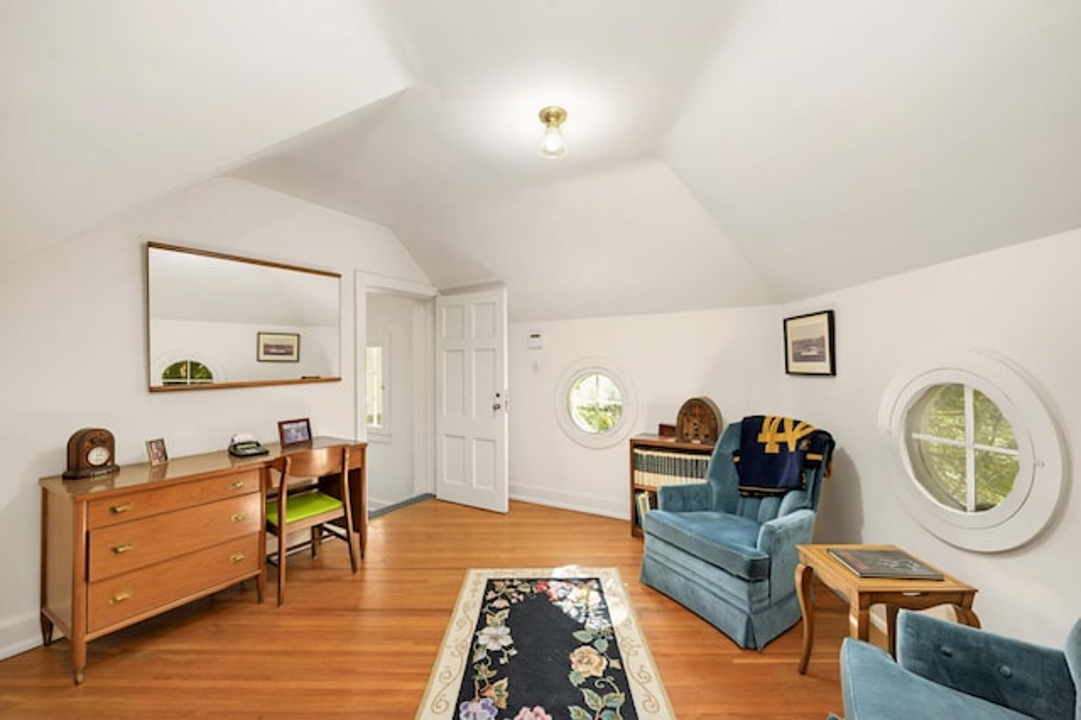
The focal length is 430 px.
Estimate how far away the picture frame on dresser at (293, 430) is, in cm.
286.4
